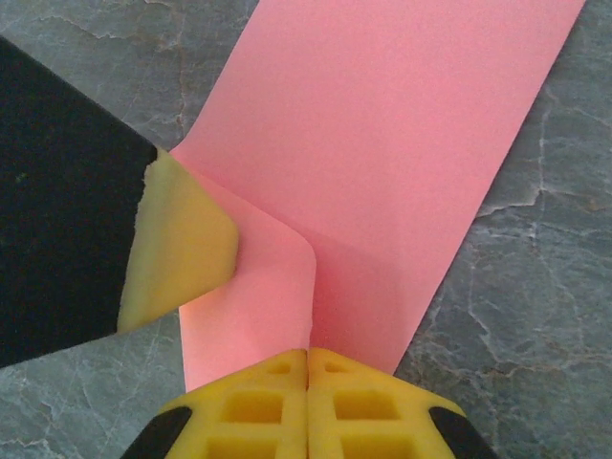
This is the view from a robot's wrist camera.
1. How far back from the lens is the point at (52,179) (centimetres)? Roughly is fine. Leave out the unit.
6
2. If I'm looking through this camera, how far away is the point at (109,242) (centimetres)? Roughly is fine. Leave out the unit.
7
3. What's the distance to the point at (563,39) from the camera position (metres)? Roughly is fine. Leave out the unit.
0.10
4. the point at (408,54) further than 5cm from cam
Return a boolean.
True
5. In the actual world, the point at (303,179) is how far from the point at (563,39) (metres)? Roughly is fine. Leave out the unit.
0.08
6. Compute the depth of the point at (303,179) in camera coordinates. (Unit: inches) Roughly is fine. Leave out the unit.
4
